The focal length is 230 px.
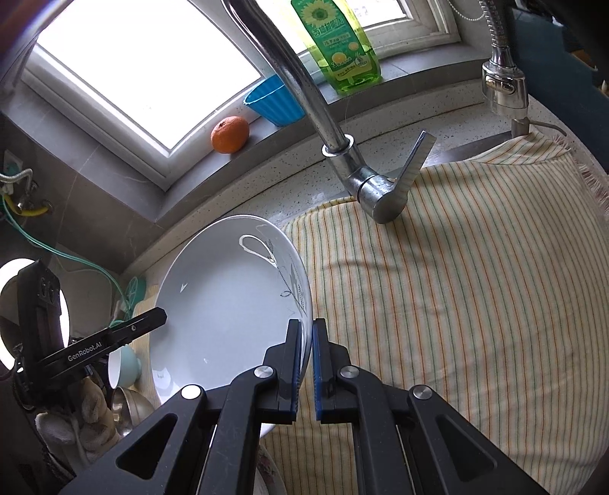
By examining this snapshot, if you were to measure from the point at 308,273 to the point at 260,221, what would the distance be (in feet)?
0.34

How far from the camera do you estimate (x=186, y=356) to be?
179 mm

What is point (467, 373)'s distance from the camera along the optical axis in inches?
5.58

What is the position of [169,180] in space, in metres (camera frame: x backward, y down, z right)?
(-0.497, -0.213, -0.346)

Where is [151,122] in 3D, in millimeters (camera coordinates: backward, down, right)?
(-377, -326, -352)

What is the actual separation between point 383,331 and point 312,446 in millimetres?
132

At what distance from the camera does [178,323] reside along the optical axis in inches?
7.77

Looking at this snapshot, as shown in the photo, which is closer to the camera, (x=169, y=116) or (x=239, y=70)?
(x=239, y=70)

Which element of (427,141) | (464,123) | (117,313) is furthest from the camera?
(117,313)

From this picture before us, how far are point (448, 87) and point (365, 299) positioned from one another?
0.36m

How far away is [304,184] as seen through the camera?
0.37 m

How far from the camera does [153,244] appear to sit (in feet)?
1.70

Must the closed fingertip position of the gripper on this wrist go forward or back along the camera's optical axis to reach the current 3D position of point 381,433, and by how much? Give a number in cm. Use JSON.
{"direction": "back", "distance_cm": 8.2}

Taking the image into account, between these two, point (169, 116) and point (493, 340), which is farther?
point (169, 116)

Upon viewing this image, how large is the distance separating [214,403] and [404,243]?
204 mm

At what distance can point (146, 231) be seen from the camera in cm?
48.1

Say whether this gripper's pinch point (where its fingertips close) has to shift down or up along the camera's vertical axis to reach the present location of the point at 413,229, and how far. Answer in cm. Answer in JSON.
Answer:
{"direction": "up", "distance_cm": 7.1}

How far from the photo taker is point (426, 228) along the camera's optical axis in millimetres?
205

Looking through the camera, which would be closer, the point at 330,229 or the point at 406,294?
the point at 406,294

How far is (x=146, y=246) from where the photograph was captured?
527 millimetres

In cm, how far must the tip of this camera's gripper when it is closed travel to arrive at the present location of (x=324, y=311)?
10.0

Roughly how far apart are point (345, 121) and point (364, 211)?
18.1 cm

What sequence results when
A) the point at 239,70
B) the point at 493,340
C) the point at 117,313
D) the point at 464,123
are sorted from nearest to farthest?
the point at 493,340, the point at 464,123, the point at 239,70, the point at 117,313

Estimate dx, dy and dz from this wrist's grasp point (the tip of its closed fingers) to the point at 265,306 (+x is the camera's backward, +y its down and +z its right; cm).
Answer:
(-3.3, -0.7, -2.9)

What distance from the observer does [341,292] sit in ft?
0.74

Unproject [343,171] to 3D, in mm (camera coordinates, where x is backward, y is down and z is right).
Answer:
(-231, -97, 40)

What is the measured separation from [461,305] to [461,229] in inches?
2.86
